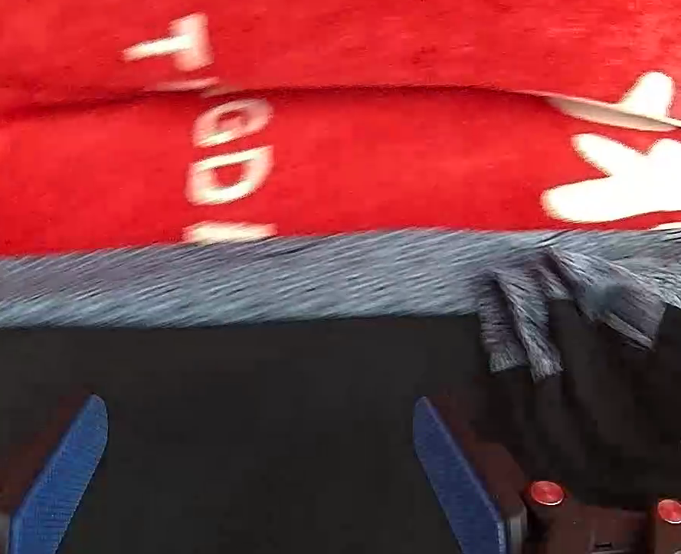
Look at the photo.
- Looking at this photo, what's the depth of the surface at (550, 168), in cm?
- Roughly 20 centimetres.
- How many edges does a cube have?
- Twelve edges
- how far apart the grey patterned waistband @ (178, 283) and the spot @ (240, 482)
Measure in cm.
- Roughly 8 centimetres.
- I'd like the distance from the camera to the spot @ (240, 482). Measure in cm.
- Roughly 13 centimetres.
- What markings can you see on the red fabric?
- It has white lettering and a white printed shape on it.
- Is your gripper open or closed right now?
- It is open, with its two blue-padded fingers spread well apart.
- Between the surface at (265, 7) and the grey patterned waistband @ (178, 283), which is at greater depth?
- The grey patterned waistband @ (178, 283).
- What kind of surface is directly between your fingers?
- A plain, dark black surface
